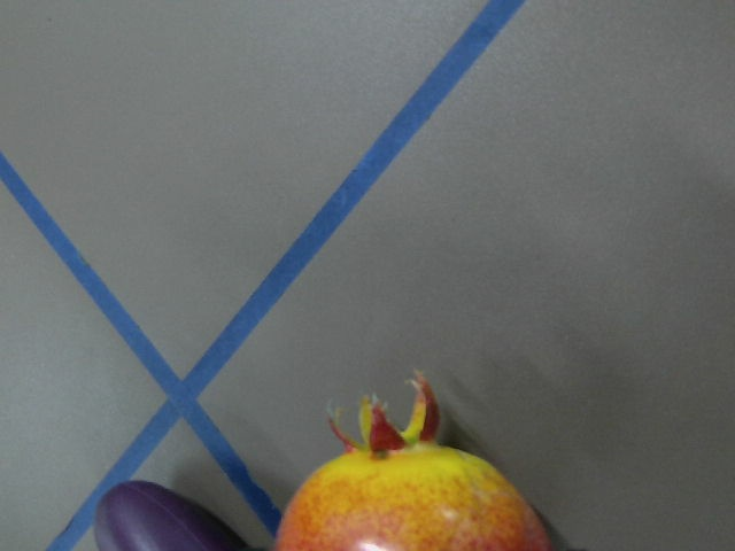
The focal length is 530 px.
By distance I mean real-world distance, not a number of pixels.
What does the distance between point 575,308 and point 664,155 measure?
52 millimetres

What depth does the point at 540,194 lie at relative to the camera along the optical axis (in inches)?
6.68

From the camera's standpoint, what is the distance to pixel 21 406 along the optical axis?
0.259 m

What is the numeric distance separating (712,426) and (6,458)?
0.997ft

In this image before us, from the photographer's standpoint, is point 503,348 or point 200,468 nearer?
point 503,348

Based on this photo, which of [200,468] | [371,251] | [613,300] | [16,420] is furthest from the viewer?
[16,420]

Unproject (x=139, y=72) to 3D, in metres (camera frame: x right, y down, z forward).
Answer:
(-0.102, -0.089, 0.235)

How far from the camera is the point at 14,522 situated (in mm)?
259

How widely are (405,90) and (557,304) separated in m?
0.091

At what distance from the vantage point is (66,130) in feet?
0.827

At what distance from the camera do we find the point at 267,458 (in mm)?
205

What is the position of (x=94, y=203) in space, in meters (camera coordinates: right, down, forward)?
(-0.126, -0.032, 0.244)

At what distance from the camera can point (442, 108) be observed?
183 mm

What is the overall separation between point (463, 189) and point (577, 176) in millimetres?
36

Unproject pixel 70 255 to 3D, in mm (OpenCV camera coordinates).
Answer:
(-139, -9, 248)

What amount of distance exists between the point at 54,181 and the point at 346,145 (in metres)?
0.154

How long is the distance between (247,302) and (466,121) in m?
0.108

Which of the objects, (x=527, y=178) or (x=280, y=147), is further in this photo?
(x=280, y=147)

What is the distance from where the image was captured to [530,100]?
0.563 feet

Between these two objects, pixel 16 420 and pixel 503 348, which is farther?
pixel 16 420

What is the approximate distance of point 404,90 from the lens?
7.40 inches

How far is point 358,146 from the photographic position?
0.194m

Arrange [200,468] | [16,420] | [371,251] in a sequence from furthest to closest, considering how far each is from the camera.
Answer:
[16,420], [200,468], [371,251]
